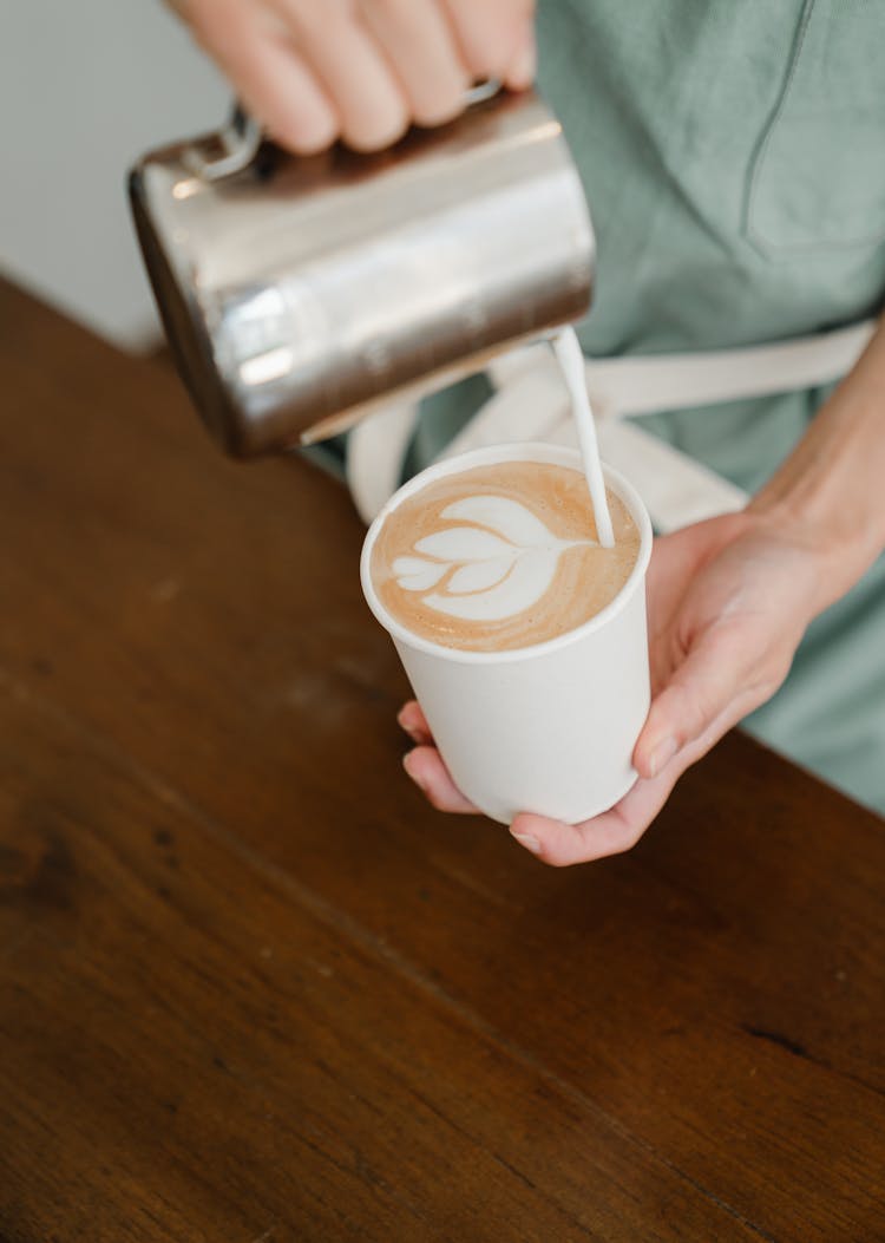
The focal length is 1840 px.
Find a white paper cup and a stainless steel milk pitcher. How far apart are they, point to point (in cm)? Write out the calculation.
White paper cup: at (539, 686), depth ≈ 49.9 cm
Stainless steel milk pitcher: at (358, 263), depth ≈ 44.0 cm
Gap in the image plane ≈ 11.3 cm
Depth gap = 49.9 - 44.0 = 5.9 cm
Distance = √(gap in the image plane² + depth gap²) = √(11.3² + 5.9²) = 12.7 cm
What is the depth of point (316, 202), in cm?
43.9
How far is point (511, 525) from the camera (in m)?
0.533
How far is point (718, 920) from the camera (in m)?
0.564
